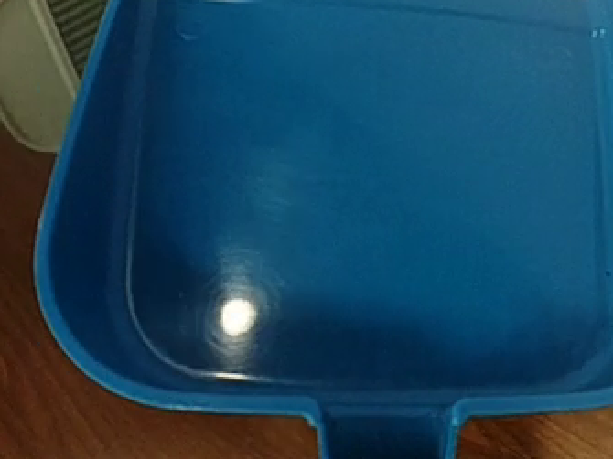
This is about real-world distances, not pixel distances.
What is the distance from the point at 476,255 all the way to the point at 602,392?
42 mm

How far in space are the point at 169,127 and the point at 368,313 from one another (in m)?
0.056

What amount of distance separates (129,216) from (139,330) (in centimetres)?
2.3

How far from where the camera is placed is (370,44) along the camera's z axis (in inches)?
5.26

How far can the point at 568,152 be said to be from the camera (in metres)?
0.124

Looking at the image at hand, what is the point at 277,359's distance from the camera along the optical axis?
0.115 m

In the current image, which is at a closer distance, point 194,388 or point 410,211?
point 194,388

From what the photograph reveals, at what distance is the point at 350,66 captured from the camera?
0.132 meters

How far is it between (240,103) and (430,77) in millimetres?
42

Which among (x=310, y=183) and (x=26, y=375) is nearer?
(x=310, y=183)

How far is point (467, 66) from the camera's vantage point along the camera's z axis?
5.16 inches

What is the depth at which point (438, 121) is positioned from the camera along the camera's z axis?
12.7cm

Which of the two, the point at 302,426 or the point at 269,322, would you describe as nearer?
the point at 269,322

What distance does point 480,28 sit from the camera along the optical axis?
5.29 inches

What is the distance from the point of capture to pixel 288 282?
0.119m

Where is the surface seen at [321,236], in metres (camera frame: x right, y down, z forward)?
(0.003, 0.001, 0.122)

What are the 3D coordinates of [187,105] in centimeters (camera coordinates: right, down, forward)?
(-2.6, -2.6, 12.9)

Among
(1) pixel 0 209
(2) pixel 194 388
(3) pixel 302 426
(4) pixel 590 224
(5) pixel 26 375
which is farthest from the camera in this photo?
(1) pixel 0 209

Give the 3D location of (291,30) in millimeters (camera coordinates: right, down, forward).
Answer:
(-4, -45, 135)

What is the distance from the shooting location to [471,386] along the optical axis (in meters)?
0.111

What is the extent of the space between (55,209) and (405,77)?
0.077m

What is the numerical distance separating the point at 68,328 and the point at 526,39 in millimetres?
114

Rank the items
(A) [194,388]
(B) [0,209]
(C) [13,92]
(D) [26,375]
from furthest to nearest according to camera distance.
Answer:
(B) [0,209] > (D) [26,375] > (C) [13,92] > (A) [194,388]
